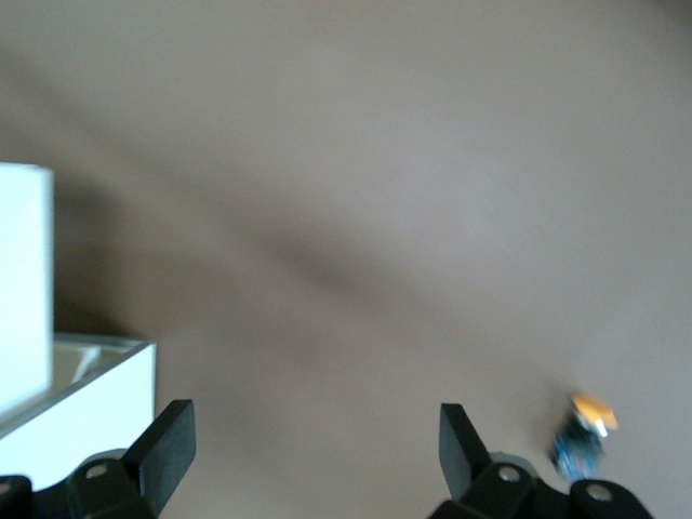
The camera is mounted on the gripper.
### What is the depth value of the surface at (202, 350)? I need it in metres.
0.472 m

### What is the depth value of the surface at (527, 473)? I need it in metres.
0.105 m

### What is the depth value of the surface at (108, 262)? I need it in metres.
0.464 m

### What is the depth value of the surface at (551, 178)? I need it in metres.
0.414 m

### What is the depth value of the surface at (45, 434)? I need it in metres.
0.313 m

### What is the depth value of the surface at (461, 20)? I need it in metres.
0.397 m

